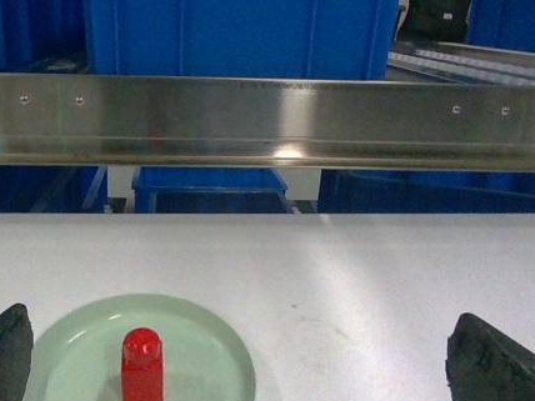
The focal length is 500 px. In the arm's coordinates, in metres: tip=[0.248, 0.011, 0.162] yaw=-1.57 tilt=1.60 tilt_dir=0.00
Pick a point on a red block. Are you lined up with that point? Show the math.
Red block: at (143, 366)
Where the gripper would land if lowered straight down: below the picture
Gap right in the picture ≈ -0.044 m
Gap up in the picture ≈ 0.184 m
Picture right, in the arm's axes = (cos(yaw), sin(yaw)) = (cos(-1.57), sin(-1.57)) = (0.001, -1.000)
Picture up, in the arm's axes = (-sin(yaw), cos(yaw)) = (1.000, 0.001)
Move = gap right × picture right + gap up × picture up = -0.044 × (0.001, -1.000) + 0.184 × (1.000, 0.001) = (0.184, 0.044) m
New position = tip + move = (0.248, 0.011) + (0.184, 0.044) = (0.432, 0.055) m
Length of the move = √(0.184² + 0.044²) = 0.189 m
Lined up (within 0.02 m)? 0.189 ≥ 0.02, so no
